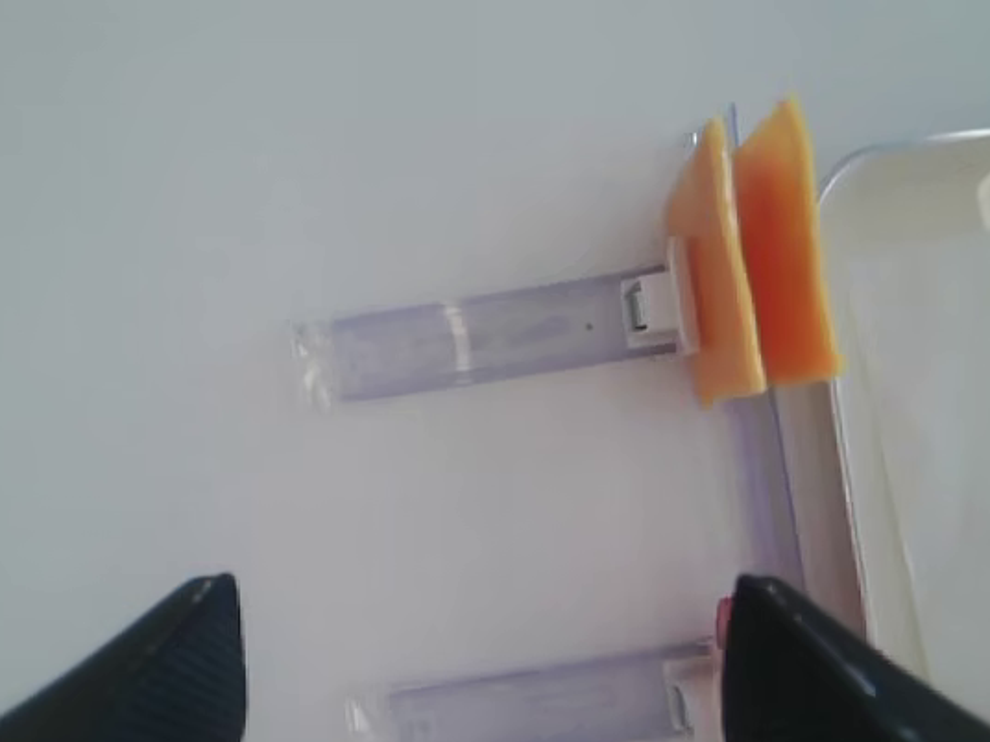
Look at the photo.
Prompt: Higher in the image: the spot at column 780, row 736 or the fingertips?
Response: the fingertips

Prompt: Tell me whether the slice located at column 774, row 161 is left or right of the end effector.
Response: right

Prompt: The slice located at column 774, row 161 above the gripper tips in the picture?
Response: yes

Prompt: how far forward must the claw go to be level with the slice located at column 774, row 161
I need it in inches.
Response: around 7.2in

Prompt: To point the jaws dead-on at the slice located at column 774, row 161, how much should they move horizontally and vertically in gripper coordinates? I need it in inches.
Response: right by 3.6in, up by 1.5in

